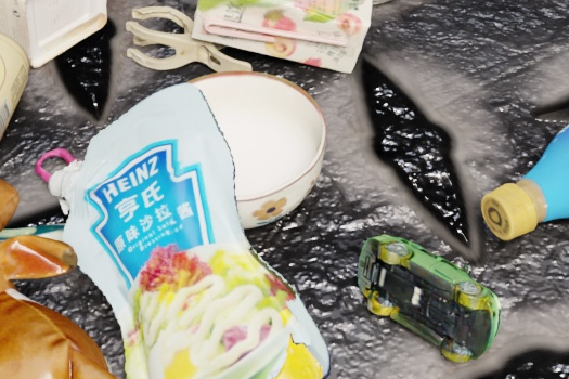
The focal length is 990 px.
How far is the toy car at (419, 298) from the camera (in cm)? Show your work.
Edges: (359, 255), (494, 338)
Physical span ~ 8.8 cm
Span in pixels = sqrt((494 - 359)**2 + (338 - 255)**2) = 158 px
Distance = focal length * physical span / span in pixels = 990 * 8.8 / 158 = 55.1 cm
